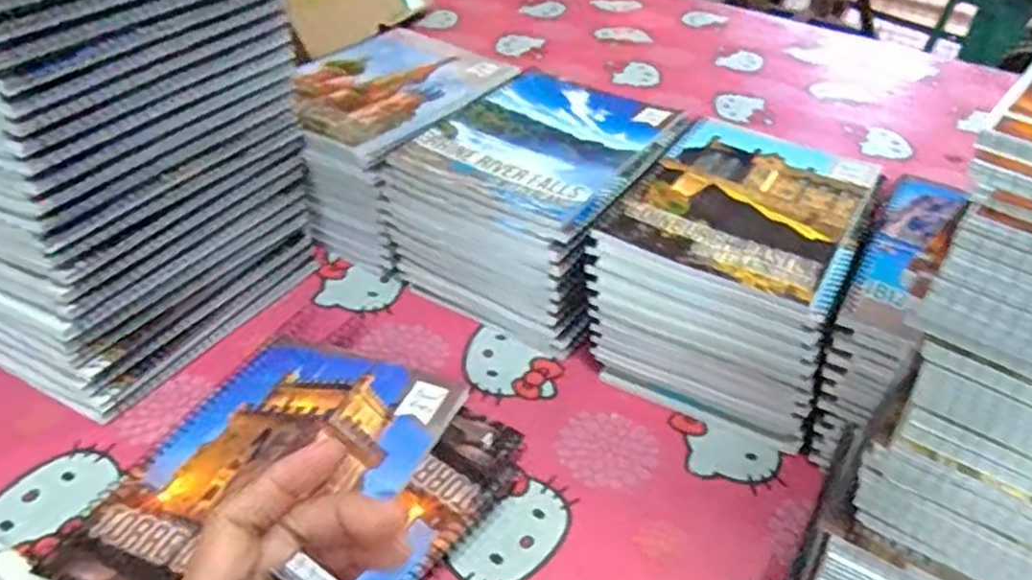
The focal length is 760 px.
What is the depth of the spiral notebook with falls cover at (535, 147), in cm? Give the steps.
Opposite edges: (389, 200), (684, 119)
Real span ~ 23.5 cm
Apparent span = sqrt((684 - 389)**2 + (200 - 119)**2) = 306 px
Depth = focal length * real span / apparent span = 760 * 23.5 / 306 = 58.4 cm
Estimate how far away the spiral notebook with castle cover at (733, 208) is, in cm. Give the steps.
Opposite edges: (603, 214), (842, 281)
Real span ~ 17.5 cm
Apparent span = sqrt((842 - 603)**2 + (281 - 214)**2) = 248 px
Depth = focal length * real span / apparent span = 760 * 17.5 / 248 = 53.6 cm
